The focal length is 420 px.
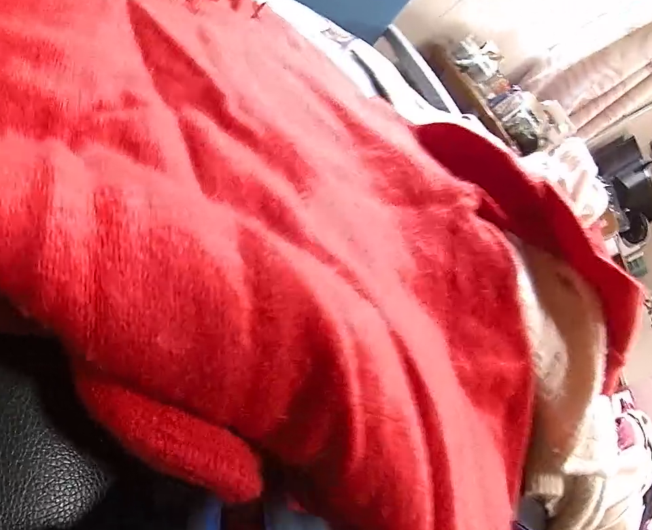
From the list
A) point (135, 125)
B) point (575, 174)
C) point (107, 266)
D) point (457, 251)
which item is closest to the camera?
point (107, 266)

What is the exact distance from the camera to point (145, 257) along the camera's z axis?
0.086m

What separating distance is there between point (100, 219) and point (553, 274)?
1.007ft

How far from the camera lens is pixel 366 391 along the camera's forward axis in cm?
10.9

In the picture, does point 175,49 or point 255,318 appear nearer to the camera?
point 255,318

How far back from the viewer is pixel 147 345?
0.082 m

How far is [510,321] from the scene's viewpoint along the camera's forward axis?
9.35 inches

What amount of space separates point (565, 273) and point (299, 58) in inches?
10.39

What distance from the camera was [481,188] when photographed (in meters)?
0.311

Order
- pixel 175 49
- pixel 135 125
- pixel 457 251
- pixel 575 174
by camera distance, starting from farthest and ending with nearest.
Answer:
pixel 575 174, pixel 457 251, pixel 175 49, pixel 135 125

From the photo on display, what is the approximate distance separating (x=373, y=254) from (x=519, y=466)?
0.497ft

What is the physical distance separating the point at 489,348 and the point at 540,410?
0.242 feet

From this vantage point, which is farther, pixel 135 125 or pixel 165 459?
pixel 135 125

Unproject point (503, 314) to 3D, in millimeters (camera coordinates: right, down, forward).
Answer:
(109, 24, 239)

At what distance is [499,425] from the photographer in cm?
21.4

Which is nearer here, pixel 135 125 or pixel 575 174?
pixel 135 125

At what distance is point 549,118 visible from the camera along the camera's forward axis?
141.2 cm

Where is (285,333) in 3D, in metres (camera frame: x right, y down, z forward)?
(-0.010, 0.017, 0.100)

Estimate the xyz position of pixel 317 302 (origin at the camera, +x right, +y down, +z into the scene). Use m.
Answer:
(-0.002, 0.009, 0.105)

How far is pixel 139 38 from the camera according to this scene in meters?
0.200

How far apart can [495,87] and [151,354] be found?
157.2 cm

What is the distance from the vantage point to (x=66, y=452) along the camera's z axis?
89 millimetres

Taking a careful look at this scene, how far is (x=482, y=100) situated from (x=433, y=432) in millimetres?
1375
